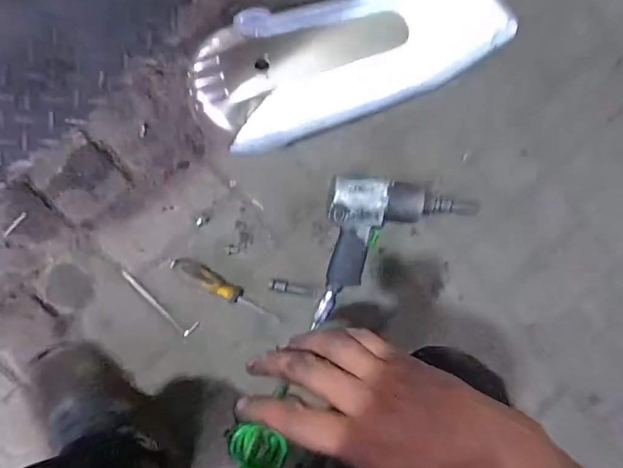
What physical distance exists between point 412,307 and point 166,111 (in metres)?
0.492

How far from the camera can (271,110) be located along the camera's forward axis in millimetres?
605

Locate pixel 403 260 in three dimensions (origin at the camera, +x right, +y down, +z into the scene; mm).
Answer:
(155, 44, 651)

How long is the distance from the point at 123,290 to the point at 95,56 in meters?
0.341

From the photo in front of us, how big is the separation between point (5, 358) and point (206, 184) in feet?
1.276

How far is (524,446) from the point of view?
0.743 ft

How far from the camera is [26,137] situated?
0.573 m

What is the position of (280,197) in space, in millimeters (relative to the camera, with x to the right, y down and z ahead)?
(-48, -58, 634)

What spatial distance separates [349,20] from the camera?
21.03 inches

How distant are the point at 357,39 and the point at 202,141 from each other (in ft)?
0.891

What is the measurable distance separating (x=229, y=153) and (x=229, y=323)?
26.7 centimetres

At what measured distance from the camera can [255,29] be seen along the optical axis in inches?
20.92

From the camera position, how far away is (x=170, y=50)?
1.925 feet

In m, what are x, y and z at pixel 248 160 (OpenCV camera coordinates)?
(-0.096, -0.114, 0.618)

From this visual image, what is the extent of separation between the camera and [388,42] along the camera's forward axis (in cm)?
55.7

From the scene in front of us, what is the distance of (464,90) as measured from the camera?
0.682m

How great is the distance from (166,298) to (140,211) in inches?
5.51

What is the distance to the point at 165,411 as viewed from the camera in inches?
23.49
